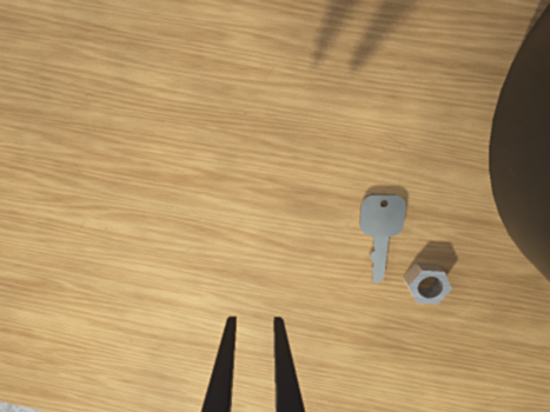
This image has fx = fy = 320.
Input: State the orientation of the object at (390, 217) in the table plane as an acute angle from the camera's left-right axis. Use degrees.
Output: 89°
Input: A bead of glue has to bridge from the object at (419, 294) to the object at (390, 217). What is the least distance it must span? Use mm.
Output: 11 millimetres
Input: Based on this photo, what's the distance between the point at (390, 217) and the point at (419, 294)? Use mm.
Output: 45 millimetres
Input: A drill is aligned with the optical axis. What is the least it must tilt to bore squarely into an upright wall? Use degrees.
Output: 75°
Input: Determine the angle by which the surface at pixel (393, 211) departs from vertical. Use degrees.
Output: 89°
